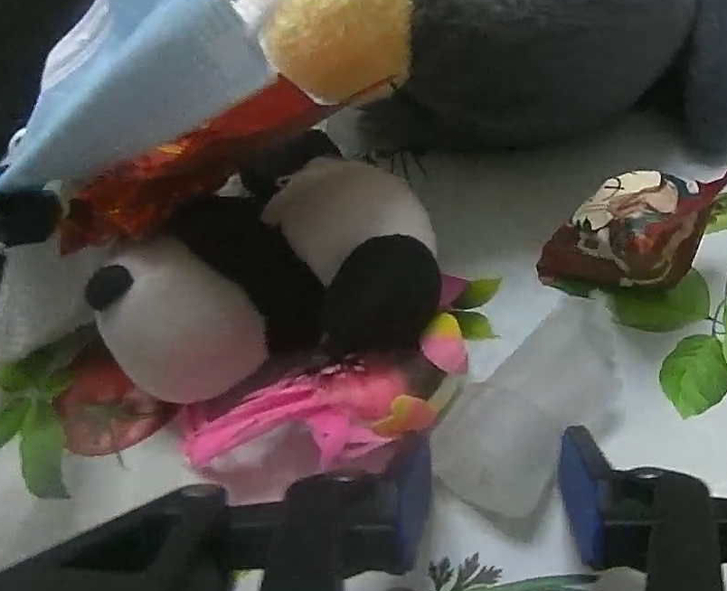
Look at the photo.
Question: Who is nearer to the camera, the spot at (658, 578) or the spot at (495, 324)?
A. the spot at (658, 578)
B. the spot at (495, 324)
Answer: A. the spot at (658, 578)

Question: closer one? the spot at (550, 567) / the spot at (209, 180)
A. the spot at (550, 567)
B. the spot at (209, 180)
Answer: A. the spot at (550, 567)

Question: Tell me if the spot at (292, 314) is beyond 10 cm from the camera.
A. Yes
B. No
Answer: A. Yes

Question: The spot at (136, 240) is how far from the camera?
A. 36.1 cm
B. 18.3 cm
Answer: B. 18.3 cm

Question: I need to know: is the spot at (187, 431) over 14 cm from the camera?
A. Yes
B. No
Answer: A. Yes

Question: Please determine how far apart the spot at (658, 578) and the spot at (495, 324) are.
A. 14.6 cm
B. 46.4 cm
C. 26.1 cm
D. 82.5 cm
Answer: A. 14.6 cm

